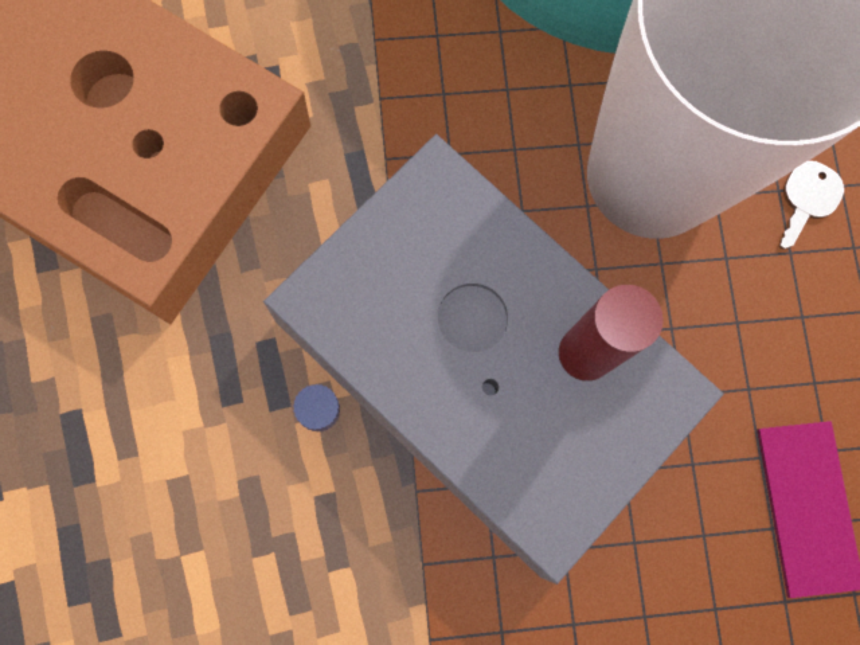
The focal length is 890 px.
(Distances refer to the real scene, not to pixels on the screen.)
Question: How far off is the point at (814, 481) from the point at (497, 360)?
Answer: 5.6 inches

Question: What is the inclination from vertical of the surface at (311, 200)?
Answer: 90°

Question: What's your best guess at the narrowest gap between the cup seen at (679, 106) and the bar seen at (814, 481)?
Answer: 3.4 inches

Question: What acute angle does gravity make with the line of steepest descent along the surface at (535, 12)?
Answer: 9°

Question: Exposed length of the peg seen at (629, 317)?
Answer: 2.4 inches

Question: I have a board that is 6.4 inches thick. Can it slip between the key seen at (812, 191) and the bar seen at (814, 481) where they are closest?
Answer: no

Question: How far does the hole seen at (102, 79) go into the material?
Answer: 0.8 inches

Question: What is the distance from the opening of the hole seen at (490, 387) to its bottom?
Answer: 0.5 inches

